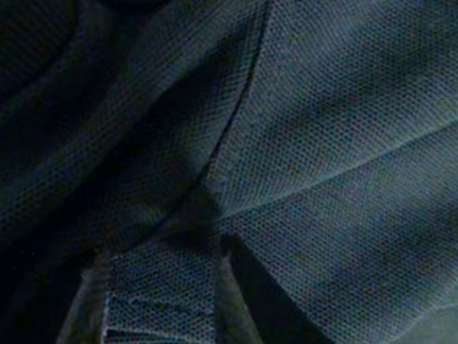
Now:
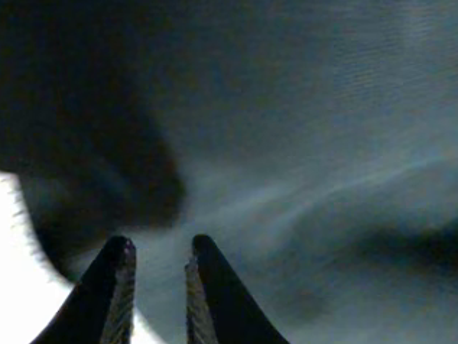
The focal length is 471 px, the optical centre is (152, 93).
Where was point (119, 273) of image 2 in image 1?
on the gripper
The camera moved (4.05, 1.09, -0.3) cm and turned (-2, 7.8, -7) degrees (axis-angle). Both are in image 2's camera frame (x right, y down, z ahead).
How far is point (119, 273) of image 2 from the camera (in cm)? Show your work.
In image 1: it moves with the camera, so can't triangulate
Estimated depth ~ 7.7 cm
